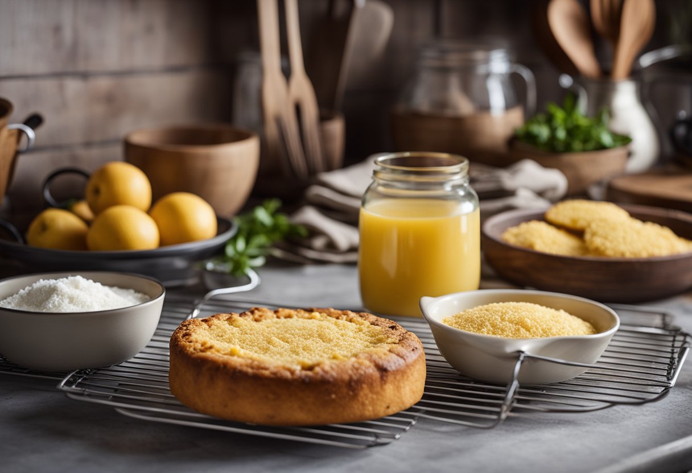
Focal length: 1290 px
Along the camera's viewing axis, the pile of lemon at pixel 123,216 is 100.9 cm out.
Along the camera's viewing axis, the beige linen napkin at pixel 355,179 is 123.9 cm out.
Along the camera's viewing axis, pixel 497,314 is 86.1 cm out.
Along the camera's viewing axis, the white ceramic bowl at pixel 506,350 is 81.2 cm out.
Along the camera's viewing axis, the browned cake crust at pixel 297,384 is 76.0 cm out.
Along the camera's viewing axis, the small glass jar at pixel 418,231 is 96.0 cm out.
